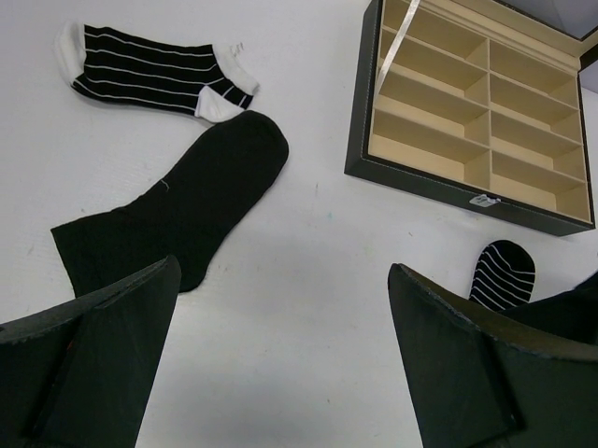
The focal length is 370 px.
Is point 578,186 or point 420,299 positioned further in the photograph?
point 578,186

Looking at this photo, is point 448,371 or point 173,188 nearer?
point 448,371

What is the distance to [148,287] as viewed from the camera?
0.12 metres

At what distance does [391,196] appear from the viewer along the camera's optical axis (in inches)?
17.28

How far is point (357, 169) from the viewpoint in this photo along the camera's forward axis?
41.2 cm

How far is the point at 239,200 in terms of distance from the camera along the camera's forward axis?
374 millimetres

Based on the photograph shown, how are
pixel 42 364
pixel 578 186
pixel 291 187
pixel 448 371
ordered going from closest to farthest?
pixel 42 364, pixel 448 371, pixel 291 187, pixel 578 186

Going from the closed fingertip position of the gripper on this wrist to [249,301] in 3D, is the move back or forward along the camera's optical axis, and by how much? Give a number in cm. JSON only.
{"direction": "forward", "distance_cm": 21.0}

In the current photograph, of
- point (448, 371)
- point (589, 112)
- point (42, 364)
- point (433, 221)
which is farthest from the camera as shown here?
point (589, 112)

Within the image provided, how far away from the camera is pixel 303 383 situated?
35.6 centimetres

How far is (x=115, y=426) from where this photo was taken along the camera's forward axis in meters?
0.10

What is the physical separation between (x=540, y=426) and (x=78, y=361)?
93mm

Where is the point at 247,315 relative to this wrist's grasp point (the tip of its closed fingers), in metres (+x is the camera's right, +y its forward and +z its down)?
(-0.043, 0.206, 0.069)

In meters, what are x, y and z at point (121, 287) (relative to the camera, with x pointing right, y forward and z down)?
(-0.052, 0.108, 0.018)

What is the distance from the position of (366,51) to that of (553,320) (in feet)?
1.17

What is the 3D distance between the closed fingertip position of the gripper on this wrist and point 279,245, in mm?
233

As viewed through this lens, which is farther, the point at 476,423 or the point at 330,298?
the point at 330,298

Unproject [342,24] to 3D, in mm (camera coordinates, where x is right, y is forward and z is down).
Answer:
(59, 479, -266)

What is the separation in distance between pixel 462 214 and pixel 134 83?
1.342 ft

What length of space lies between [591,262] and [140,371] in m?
0.62

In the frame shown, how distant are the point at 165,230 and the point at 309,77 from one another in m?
0.25

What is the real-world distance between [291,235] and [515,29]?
0.44m

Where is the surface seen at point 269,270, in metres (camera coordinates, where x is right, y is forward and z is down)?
(-0.029, 0.373, 0.045)

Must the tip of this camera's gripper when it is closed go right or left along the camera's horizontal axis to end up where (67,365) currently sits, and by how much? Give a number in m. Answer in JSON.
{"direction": "left", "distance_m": 0.044}

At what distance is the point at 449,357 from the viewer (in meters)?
0.09

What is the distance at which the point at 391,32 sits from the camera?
443 millimetres

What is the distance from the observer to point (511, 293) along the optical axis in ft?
1.47
